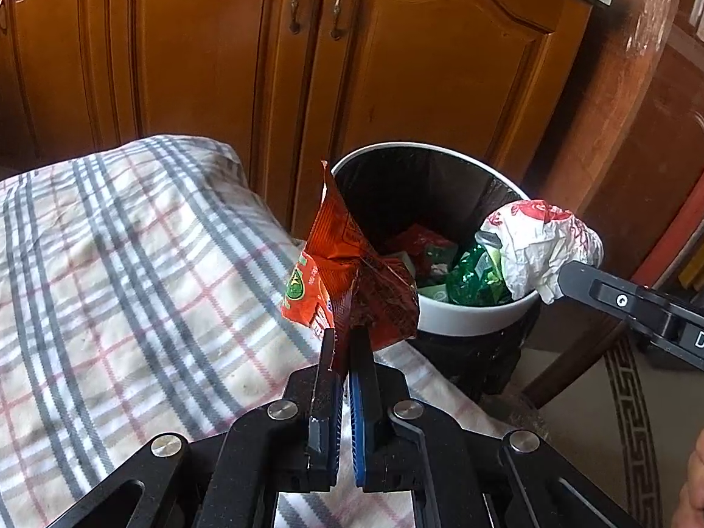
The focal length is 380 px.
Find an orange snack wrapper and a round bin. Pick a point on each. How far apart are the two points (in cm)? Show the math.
Orange snack wrapper: pixel (340, 285), depth ~ 11.2 cm
Round bin: pixel (394, 187), depth ~ 37.0 cm
Gap across the image ~ 8.7 cm
Depth gap = 37.0 - 11.2 = 25.8 cm
Distance = sqrt(gap across the image**2 + depth gap**2) = sqrt(8.7**2 + 25.8**2) = 27.2 cm
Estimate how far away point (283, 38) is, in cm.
57.1
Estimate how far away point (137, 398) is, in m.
0.163
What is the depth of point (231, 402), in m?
0.176
